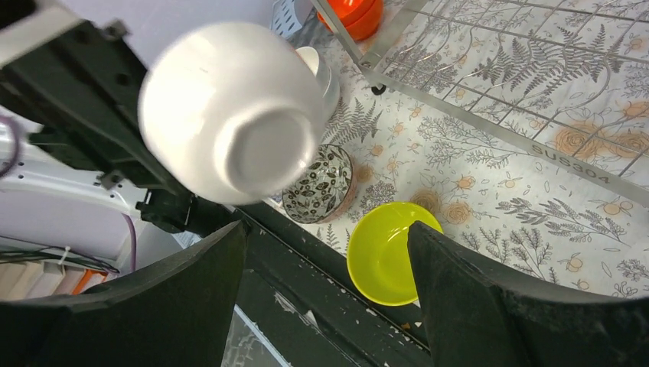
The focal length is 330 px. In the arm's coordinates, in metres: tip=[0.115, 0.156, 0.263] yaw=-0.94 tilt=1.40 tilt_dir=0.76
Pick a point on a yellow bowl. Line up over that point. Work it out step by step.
Yellow bowl: at (379, 269)
Going straight down, the gripper lands at: (472, 301)
Error right in the picture ~ -0.095 m
Error up in the picture ~ 0.043 m
Picture right, in the arm's axes = (cos(yaw), sin(yaw)) = (cos(-0.94), sin(-0.94)) = (0.590, -0.808)
Picture up, in the arm's axes = (-sin(yaw), cos(yaw)) = (0.808, 0.590)
Move = error right * picture right + error up * picture up = -0.095 * (0.590, -0.808) + 0.043 * (0.808, 0.590) = (-0.021, 0.102) m
Target = tip + move = (0.115, 0.156) + (-0.021, 0.102) = (0.094, 0.258) m
Length of the move = sqrt((-0.021)**2 + 0.102**2) = 0.104 m
Lined up before the move (within 0.02 m)? 0.104 >= 0.02, so no
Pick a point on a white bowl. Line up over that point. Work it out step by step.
White bowl: at (233, 122)
Going straight down, the gripper lands at: (472, 301)
Error right in the picture ~ -0.024 m
Error up in the picture ~ 0.043 m
Picture right, in the arm's axes = (cos(yaw), sin(yaw)) = (cos(-0.94), sin(-0.94)) = (0.590, -0.808)
Picture up, in the arm's axes = (-sin(yaw), cos(yaw)) = (0.808, 0.590)
Move = error right * picture right + error up * picture up = -0.024 * (0.590, -0.808) + 0.043 * (0.808, 0.590) = (0.021, 0.045) m
Target = tip + move = (0.115, 0.156) + (0.021, 0.045) = (0.136, 0.201) m
Length of the move = sqrt(0.021**2 + 0.045**2) = 0.050 m
Lined up before the move (within 0.02 m)? 0.050 >= 0.02, so no
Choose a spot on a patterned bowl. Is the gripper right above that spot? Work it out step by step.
Patterned bowl: at (318, 198)
Going straight down, the gripper lands at: (472, 301)
Error right in the picture ~ -0.186 m
Error up in the picture ~ 0.162 m
Picture right, in the arm's axes = (cos(yaw), sin(yaw)) = (cos(-0.94), sin(-0.94)) = (0.590, -0.808)
Picture up, in the arm's axes = (-sin(yaw), cos(yaw)) = (0.808, 0.590)
Move = error right * picture right + error up * picture up = -0.186 * (0.590, -0.808) + 0.162 * (0.808, 0.590) = (0.021, 0.246) m
Target = tip + move = (0.115, 0.156) + (0.021, 0.246) = (0.136, 0.402) m
Length of the move = sqrt(0.021**2 + 0.246**2) = 0.247 m
Lined up (within 0.02 m)? 0.247 >= 0.02, so no
